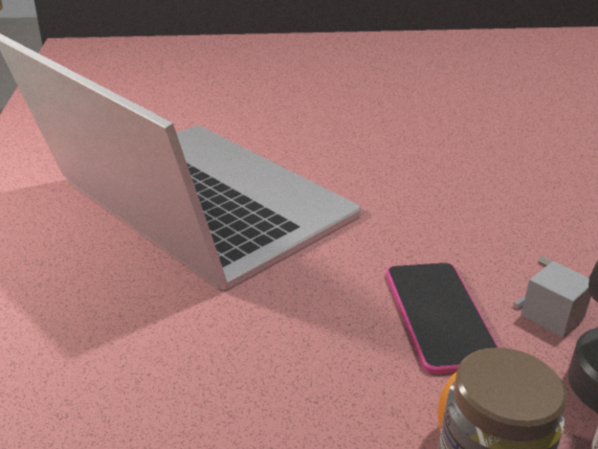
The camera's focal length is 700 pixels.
Relative to the camera, the phone near column 438, row 315 sits at a depth of 629mm.
The cube near column 557, row 299 sits 608mm from the camera.
The image puts the laptop near column 158, row 180 at a depth of 611mm.
Weighing the jar near column 502, row 412 against point column 595, row 367 for camera distance, the nearer is the jar near column 502, row 412.
distance from the phone near column 438, row 315 to the laptop near column 158, row 180 is roughly 278mm
Between point column 221, row 56 and point column 435, row 371, the one more in the foreground is point column 435, row 371.
Taking depth into account, point column 371, row 298 and the jar near column 502, row 412 are 313mm apart.
Between point column 371, row 298 and point column 486, row 145, the greater distance from the camera belongs to point column 486, row 145.
